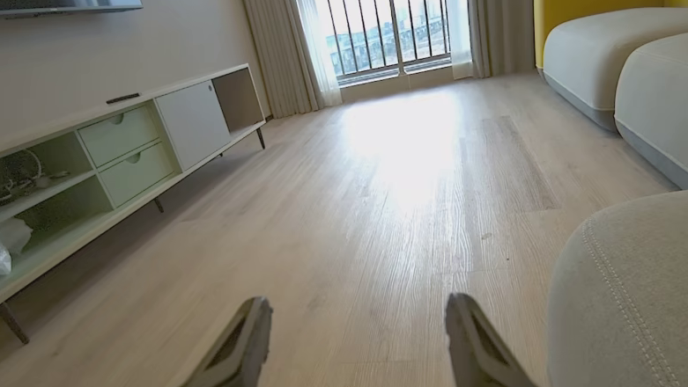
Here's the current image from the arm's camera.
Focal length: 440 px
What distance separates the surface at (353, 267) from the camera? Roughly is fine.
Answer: The surface at (353, 267) sits about 117 cm away.
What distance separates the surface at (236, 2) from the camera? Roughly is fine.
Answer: The surface at (236, 2) sits about 340 cm away.
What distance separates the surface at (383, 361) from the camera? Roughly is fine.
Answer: The surface at (383, 361) sits about 80 cm away.
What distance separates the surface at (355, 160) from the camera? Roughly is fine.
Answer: The surface at (355, 160) sits about 211 cm away.
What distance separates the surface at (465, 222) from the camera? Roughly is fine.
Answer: The surface at (465, 222) sits about 125 cm away.
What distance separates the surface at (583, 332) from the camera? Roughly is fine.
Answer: The surface at (583, 332) sits about 39 cm away.
